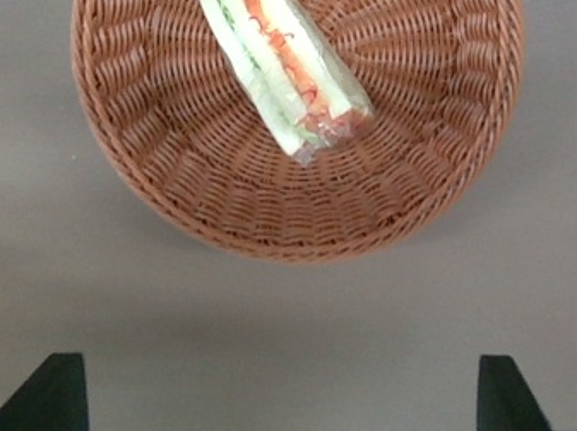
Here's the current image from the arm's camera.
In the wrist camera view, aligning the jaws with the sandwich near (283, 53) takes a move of 0.018 m left and 0.070 m up.
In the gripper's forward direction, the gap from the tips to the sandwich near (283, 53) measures 0.238 m.
